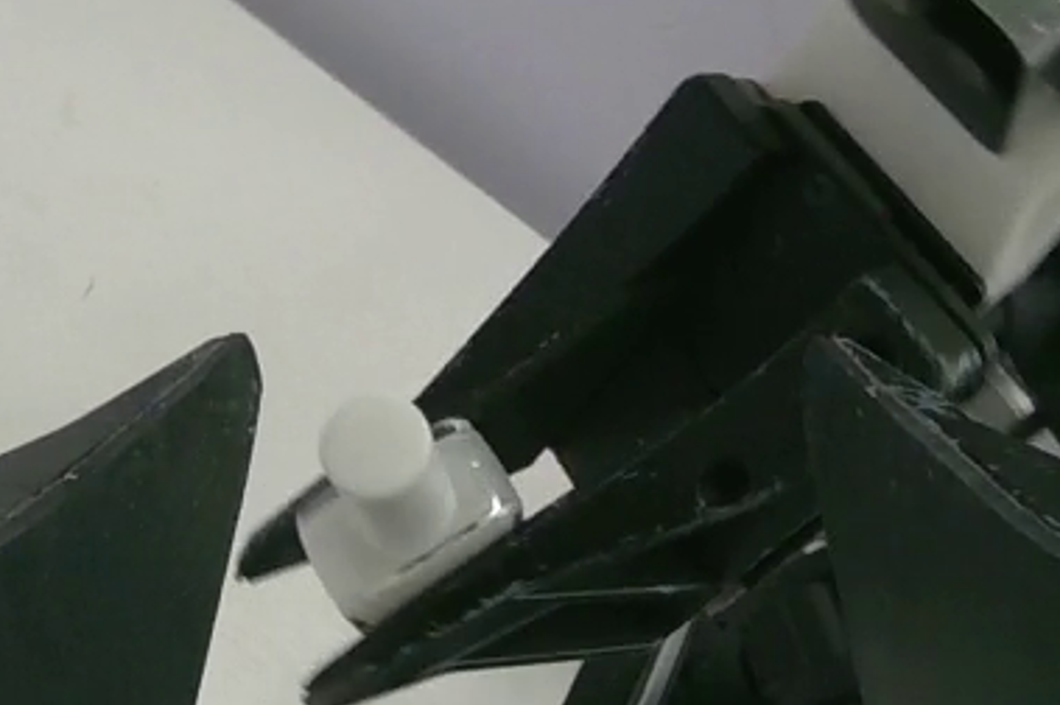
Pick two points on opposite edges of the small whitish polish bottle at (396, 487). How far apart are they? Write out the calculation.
Real size ≈ 3.6 cm
Opposite edges: (306, 550), (477, 433)
Size in the image = sqrt((477 - 306)^2 + (550 - 433)^2) = 207 px
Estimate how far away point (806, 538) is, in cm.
19.7
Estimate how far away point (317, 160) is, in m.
0.764
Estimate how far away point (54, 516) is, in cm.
8.9
